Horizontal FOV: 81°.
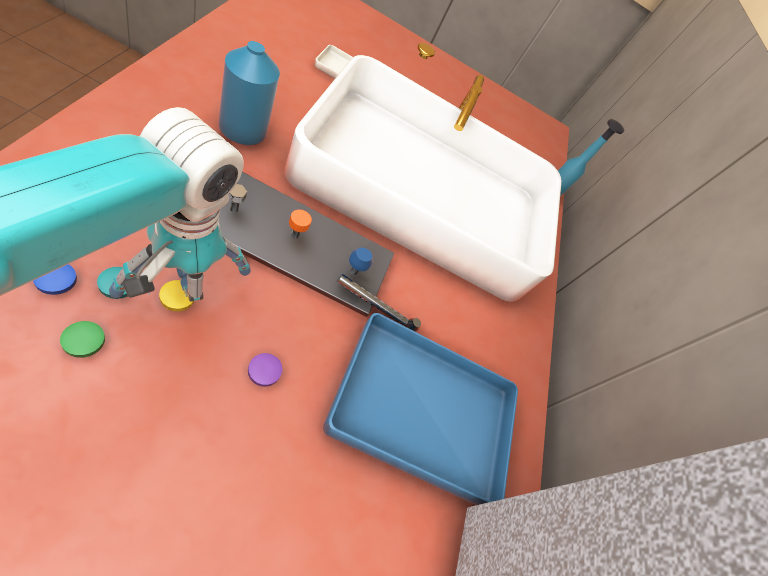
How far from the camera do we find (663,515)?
0.324 metres

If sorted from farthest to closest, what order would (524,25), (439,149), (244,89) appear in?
(524,25)
(439,149)
(244,89)

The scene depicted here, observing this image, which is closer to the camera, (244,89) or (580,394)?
(244,89)

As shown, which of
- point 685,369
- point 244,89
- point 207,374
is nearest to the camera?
point 207,374

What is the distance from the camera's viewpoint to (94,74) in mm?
1859

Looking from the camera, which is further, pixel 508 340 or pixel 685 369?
pixel 508 340

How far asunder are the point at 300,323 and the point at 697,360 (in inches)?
21.71

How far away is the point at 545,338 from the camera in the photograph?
827 mm

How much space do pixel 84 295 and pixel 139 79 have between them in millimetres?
433

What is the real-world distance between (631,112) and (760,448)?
1099 mm

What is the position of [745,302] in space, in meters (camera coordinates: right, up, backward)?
(0.471, -0.019, -0.581)

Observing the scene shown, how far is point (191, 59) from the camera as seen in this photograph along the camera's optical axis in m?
0.851

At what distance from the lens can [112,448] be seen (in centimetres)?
48.9

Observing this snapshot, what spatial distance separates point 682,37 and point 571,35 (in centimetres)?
44.9

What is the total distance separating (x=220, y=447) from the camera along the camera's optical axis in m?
0.530

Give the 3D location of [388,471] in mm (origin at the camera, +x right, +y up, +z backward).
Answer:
(6, -243, -591)

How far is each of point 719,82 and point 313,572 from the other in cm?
108.3

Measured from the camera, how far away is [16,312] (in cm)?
52.1

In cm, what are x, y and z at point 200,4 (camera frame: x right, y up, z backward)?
(-72.5, 112.0, -176.4)

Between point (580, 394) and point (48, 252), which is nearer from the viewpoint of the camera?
point (48, 252)

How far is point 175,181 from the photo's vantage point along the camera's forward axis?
1.188 feet

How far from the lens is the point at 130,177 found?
33.1 centimetres

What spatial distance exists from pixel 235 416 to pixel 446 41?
152.6 cm
